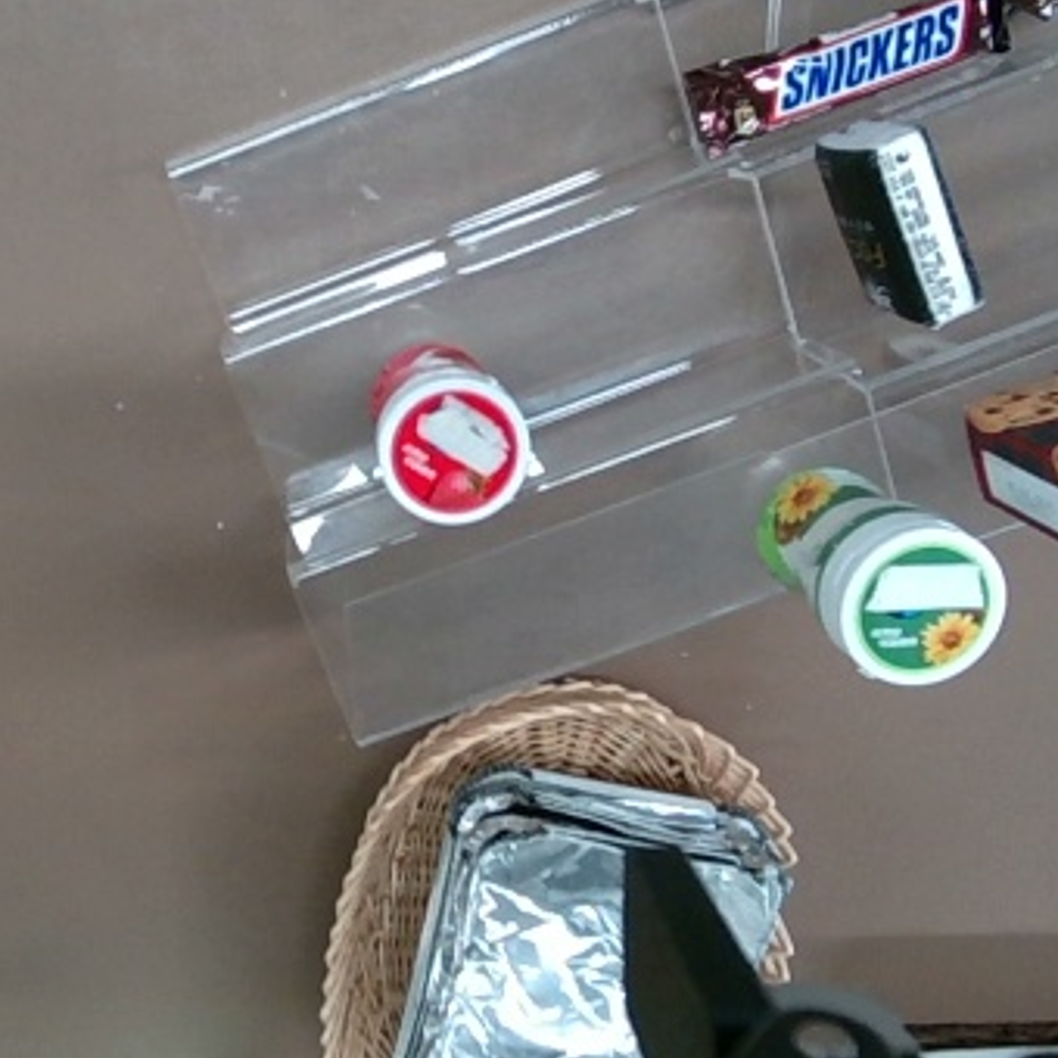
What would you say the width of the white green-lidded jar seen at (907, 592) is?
4.7 cm.

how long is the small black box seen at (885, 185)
7.8 cm.

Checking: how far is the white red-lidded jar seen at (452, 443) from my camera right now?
40.7 cm.

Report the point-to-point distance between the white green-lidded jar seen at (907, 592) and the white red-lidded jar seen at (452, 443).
14.5 cm.

